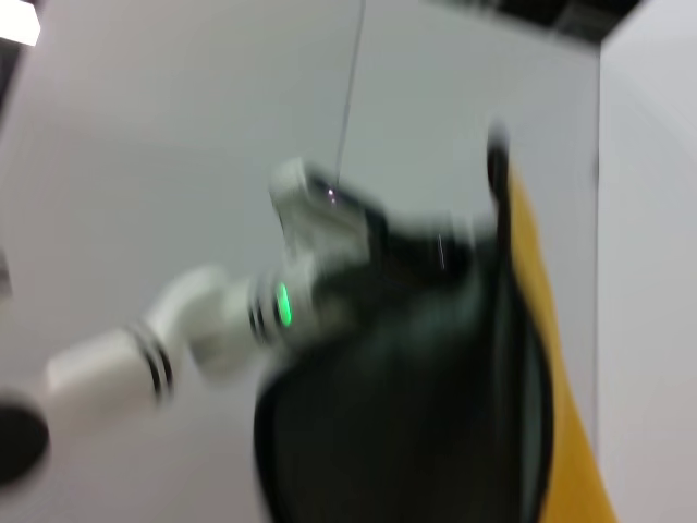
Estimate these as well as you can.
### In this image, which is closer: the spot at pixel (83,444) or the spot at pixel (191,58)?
the spot at pixel (83,444)

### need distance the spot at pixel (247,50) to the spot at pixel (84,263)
341 millimeters

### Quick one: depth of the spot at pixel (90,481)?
701 millimeters

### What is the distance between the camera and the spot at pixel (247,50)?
861 millimeters

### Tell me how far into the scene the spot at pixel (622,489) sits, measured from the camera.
801 millimeters

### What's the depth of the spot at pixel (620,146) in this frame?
928 millimeters

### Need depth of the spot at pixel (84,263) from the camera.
750 millimeters

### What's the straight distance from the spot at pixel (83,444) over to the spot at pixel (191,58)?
477 millimeters

